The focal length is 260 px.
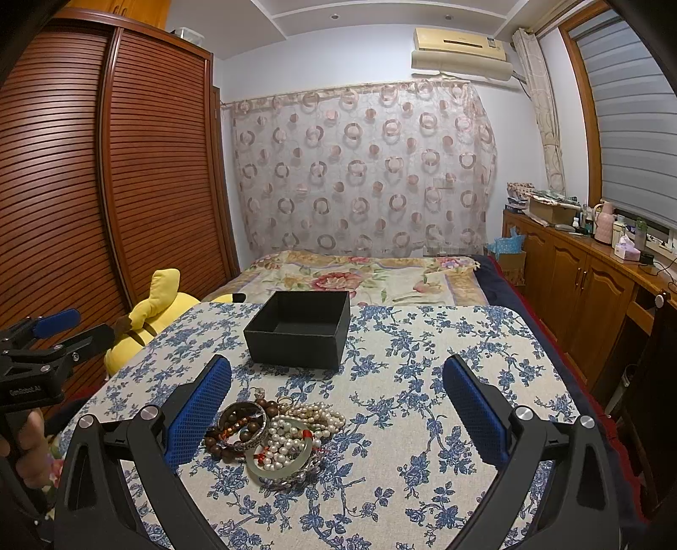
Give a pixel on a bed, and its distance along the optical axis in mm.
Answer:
(364, 274), 1367 mm

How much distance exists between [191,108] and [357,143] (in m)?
1.357

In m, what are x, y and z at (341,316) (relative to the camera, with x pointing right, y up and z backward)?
(0.006, -0.043, -0.357)

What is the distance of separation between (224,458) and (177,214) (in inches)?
45.21

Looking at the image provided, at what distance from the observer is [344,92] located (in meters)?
1.755

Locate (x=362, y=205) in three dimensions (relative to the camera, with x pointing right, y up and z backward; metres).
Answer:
(0.214, 0.678, -2.132)

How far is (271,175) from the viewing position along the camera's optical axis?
213.7 centimetres

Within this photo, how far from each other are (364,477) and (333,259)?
145.4cm

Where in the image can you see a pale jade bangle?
(282, 466)

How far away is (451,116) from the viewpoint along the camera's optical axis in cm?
166.6

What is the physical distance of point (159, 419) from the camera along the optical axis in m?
0.061

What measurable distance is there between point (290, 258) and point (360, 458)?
142.9 centimetres

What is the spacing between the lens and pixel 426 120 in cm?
173.4

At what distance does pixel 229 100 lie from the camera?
6.210 feet

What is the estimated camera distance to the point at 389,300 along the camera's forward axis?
3.608ft

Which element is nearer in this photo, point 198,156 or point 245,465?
point 245,465

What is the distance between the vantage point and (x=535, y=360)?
0.283 m

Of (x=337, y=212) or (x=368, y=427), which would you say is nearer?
(x=368, y=427)
